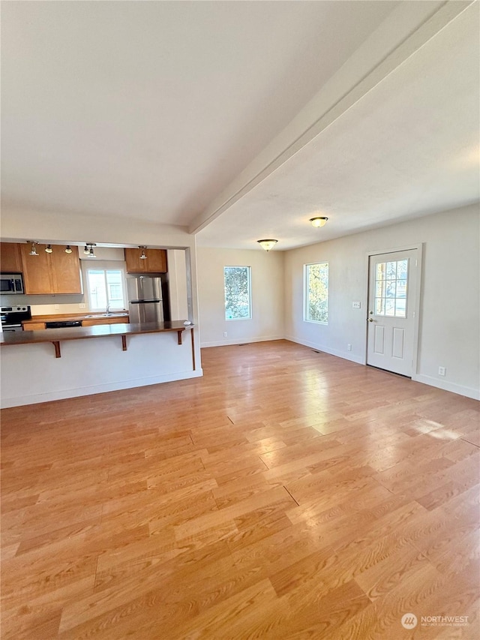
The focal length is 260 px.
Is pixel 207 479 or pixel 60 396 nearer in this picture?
pixel 207 479

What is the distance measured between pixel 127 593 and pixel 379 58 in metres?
2.67

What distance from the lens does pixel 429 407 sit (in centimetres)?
312

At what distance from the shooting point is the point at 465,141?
1.82m

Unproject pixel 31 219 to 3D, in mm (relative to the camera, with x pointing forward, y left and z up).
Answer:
(3195, 2566, 1239)

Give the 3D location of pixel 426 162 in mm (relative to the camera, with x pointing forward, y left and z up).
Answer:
(2111, -1519, 1283)

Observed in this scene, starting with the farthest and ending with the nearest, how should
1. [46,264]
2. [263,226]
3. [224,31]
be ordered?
[46,264], [263,226], [224,31]

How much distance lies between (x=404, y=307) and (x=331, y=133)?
10.9ft

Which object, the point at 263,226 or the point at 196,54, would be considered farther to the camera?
the point at 263,226

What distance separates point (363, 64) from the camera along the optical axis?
3.72 feet

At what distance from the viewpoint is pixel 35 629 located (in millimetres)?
1130

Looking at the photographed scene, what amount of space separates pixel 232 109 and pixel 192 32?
0.47 metres

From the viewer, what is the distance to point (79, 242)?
11.6ft

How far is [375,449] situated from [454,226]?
3093 millimetres

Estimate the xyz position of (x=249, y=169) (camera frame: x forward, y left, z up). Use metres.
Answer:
(2.12, -0.08, 1.24)

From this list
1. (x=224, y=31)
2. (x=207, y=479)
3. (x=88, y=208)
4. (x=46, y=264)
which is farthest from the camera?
(x=46, y=264)

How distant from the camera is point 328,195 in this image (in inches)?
110

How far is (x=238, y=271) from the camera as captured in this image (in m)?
6.71

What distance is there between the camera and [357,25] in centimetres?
104

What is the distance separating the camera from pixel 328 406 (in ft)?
10.5

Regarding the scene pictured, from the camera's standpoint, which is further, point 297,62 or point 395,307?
point 395,307

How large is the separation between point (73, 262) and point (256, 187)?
15.2 feet

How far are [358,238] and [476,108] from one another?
11.4 feet
